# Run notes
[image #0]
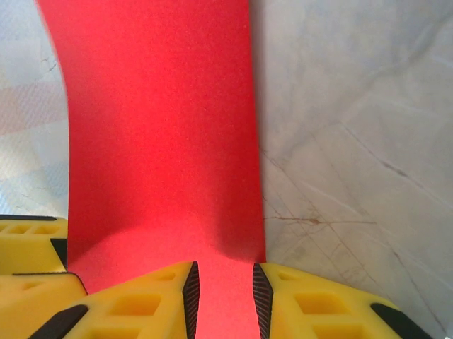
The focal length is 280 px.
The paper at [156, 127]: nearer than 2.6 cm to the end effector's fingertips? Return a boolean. False
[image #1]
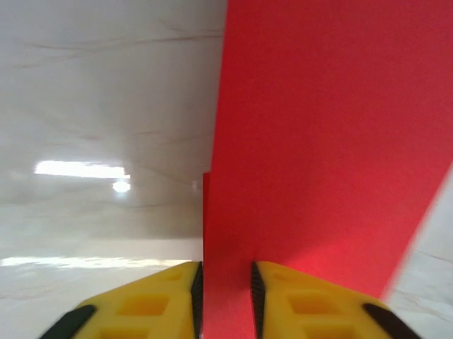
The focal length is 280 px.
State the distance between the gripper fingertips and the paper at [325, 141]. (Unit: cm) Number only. 5.3
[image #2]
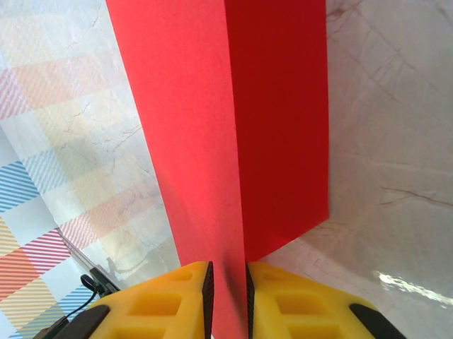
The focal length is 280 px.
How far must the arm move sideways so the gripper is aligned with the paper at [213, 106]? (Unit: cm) left 0.4
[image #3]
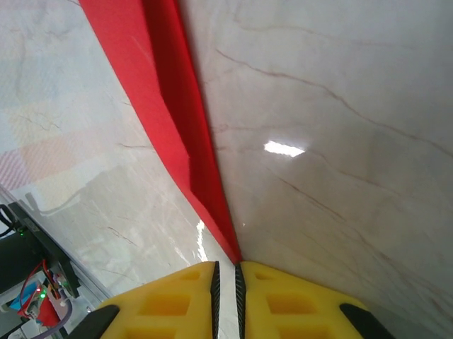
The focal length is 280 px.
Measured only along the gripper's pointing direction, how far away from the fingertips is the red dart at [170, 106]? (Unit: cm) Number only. 1.4
